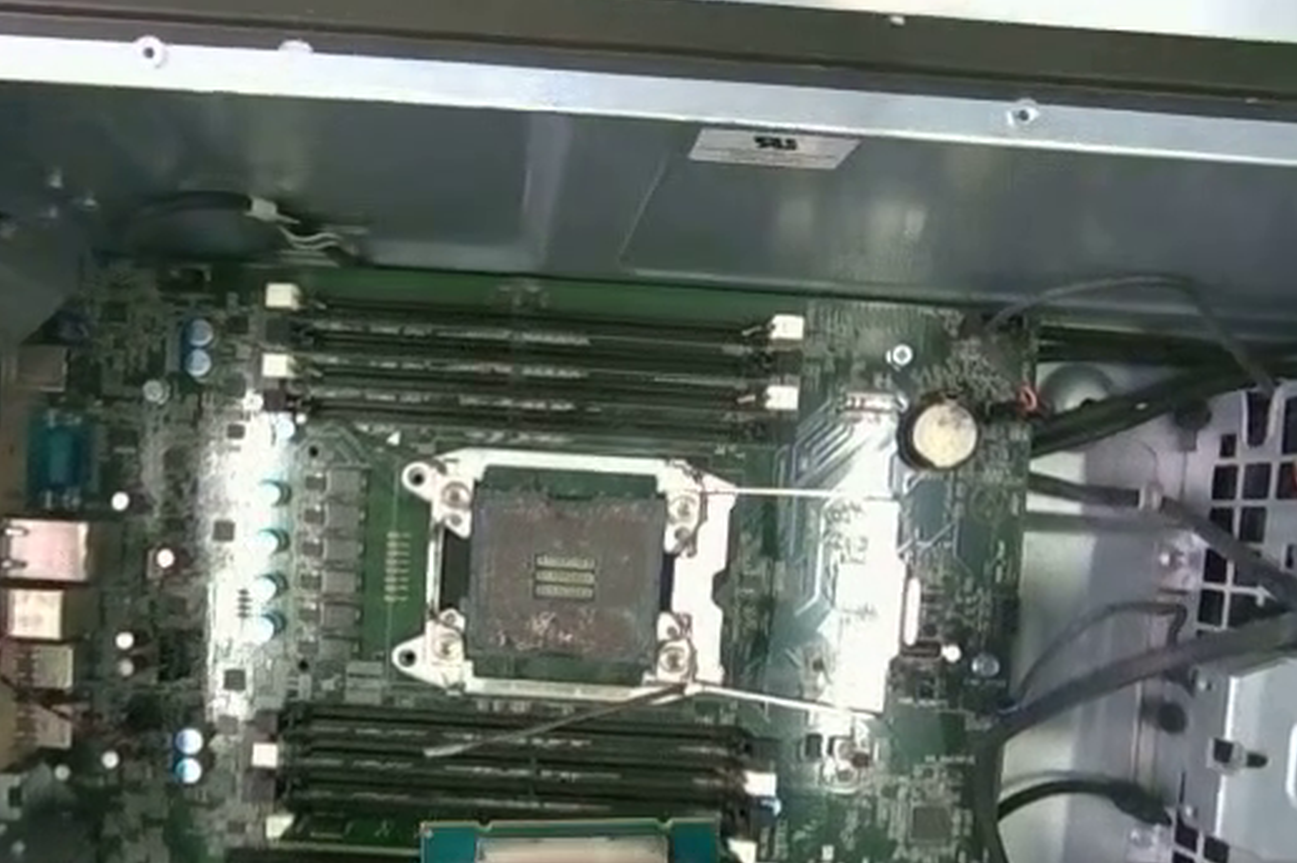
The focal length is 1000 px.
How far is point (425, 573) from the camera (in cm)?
31.0
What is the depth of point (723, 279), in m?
0.30
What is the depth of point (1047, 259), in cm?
25.4
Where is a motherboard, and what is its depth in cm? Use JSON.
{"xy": [382, 553], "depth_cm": 31.0}
